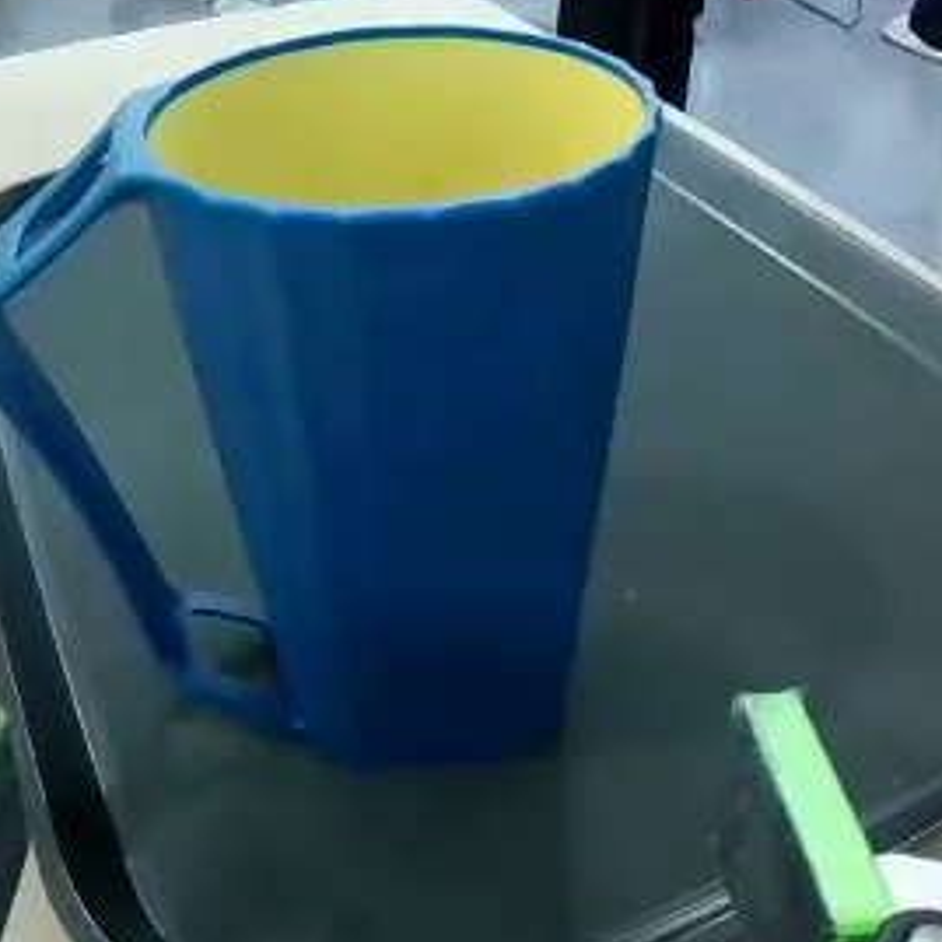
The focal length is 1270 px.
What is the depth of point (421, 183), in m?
0.224
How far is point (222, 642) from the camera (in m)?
0.255
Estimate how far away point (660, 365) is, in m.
0.334
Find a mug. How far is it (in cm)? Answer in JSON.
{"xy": [390, 407], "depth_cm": 17.1}
